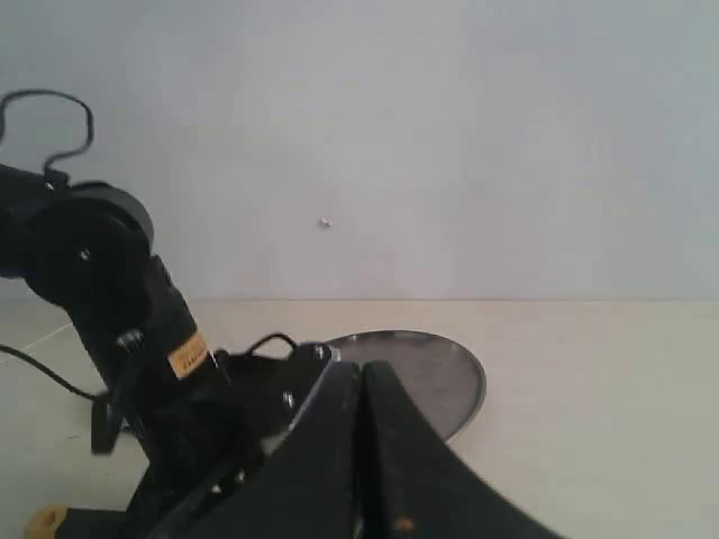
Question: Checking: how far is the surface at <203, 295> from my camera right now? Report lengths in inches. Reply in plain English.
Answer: The range from the camera to the surface at <203, 295> is 37.7 inches.

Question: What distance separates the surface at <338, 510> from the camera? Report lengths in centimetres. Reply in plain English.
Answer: From the viewpoint of this photo, the surface at <338, 510> is 6.6 centimetres away.

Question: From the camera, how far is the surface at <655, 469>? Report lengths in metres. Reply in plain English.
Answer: From the viewpoint of this photo, the surface at <655, 469> is 0.408 metres away.

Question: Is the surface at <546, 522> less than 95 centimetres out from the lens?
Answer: yep

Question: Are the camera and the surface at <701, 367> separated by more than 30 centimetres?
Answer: yep

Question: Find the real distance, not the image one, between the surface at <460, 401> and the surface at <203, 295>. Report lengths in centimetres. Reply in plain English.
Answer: The distance from the surface at <460, 401> to the surface at <203, 295> is 57.1 centimetres.

